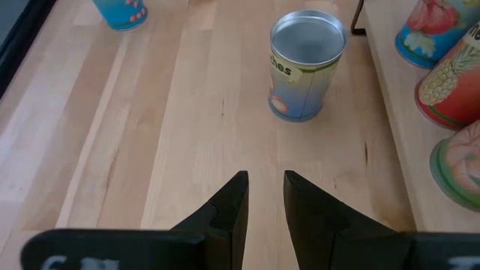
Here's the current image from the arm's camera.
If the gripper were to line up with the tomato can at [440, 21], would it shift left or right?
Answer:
Right.
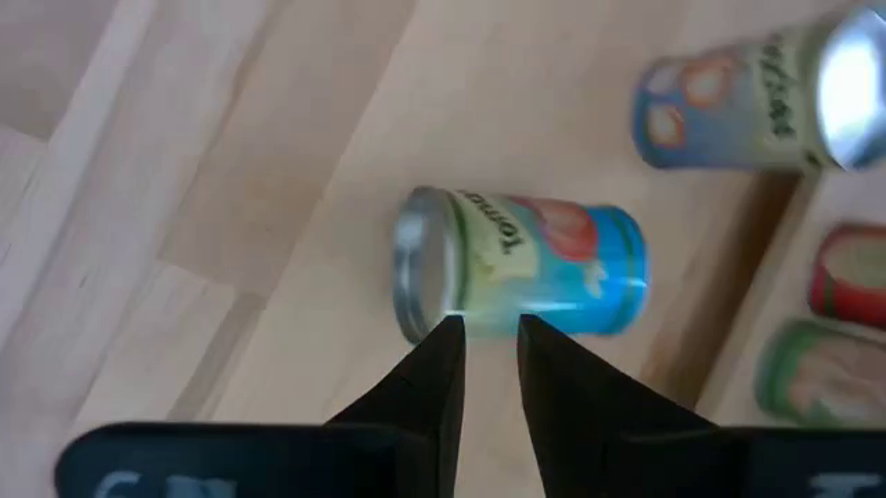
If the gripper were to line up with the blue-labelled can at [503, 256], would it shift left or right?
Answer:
Right.
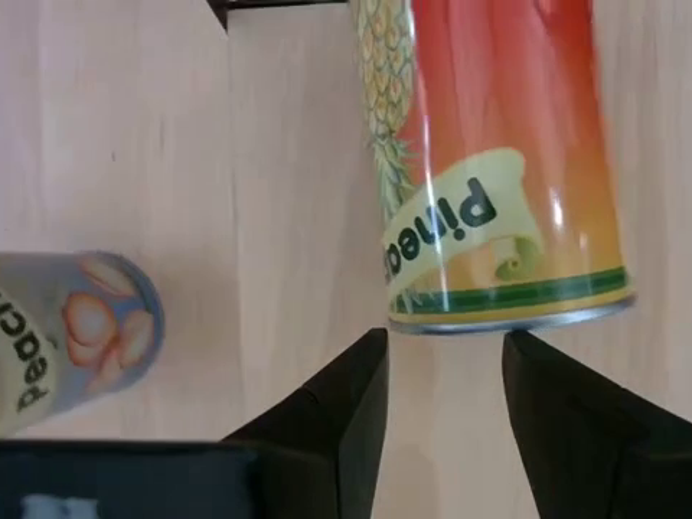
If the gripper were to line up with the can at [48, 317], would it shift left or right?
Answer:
Left.
